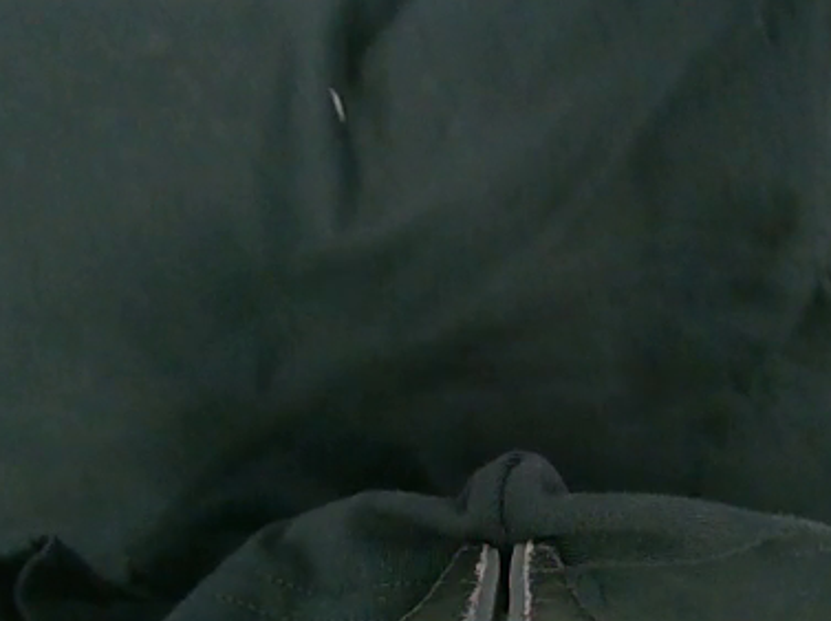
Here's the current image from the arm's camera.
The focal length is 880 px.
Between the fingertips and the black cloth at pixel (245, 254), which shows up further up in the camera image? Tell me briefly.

The black cloth at pixel (245, 254) is further up in the camera image.

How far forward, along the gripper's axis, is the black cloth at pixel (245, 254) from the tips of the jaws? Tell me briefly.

Approx. 3.9 inches.

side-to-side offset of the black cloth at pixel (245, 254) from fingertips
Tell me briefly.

2.8 inches to the left, approximately.

